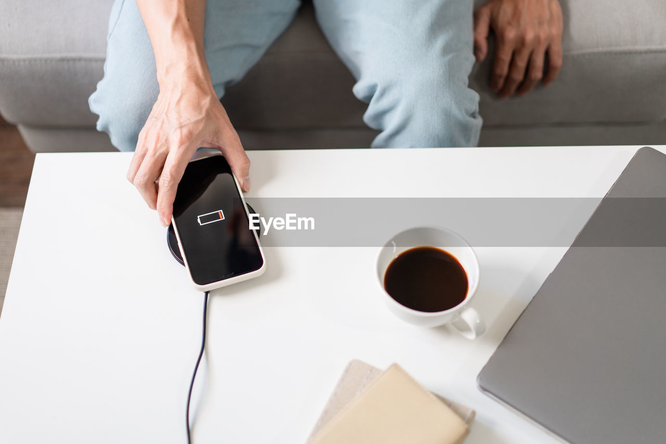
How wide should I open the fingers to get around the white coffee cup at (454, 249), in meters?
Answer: Approximately 0.09 m
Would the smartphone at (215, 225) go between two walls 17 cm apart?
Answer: Yep
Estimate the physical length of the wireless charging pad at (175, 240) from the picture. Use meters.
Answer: Approximately 0.10 m
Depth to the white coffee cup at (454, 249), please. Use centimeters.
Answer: Approximately 63 cm
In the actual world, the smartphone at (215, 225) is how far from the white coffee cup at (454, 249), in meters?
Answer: Approximately 0.24 m
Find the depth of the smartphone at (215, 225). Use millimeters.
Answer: Approximately 681 mm
